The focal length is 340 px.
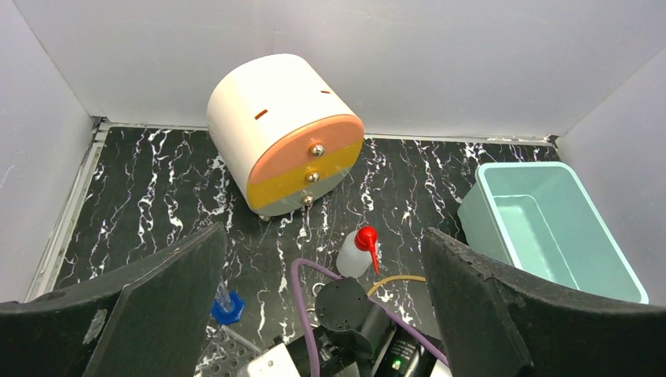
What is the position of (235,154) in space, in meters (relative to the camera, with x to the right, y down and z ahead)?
(-0.144, -0.059, 0.533)

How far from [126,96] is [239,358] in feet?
1.878

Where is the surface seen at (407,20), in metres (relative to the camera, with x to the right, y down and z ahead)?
(0.146, -0.312, 0.613)

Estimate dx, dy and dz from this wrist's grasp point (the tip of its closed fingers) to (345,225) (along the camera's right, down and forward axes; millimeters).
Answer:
(41, 52, 547)

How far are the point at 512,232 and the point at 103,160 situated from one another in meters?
0.882

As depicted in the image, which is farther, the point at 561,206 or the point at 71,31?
the point at 561,206

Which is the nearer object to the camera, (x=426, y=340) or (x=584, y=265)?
(x=426, y=340)

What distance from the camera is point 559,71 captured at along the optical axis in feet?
2.398

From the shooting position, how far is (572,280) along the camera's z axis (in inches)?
25.73

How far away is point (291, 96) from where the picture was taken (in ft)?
1.691

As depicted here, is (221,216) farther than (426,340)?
Yes

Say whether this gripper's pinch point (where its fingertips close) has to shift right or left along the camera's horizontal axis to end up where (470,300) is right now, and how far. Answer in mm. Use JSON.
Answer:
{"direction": "right", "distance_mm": 44}

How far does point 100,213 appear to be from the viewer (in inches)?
25.10

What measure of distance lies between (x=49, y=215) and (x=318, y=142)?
0.529 metres

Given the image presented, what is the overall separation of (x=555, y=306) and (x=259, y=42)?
66.4 cm

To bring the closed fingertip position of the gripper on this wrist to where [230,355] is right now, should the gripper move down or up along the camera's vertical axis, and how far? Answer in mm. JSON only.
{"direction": "down", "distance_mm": 245}

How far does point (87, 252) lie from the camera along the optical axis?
59.7 cm

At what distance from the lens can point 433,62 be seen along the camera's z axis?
692 millimetres

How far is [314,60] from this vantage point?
67.1 centimetres

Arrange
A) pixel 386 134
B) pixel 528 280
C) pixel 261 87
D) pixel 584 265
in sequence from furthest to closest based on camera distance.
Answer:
pixel 386 134 → pixel 584 265 → pixel 261 87 → pixel 528 280

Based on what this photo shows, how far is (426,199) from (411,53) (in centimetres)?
30.8

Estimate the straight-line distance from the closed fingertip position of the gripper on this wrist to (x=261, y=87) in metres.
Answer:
0.426

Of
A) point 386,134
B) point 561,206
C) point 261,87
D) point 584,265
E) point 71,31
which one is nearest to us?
point 261,87

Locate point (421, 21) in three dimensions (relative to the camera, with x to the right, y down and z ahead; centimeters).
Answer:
(17.3, -31.2, 61.9)

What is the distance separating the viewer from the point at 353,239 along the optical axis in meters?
0.561

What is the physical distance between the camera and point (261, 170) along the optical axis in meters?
0.498

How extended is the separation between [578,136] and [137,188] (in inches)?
41.72
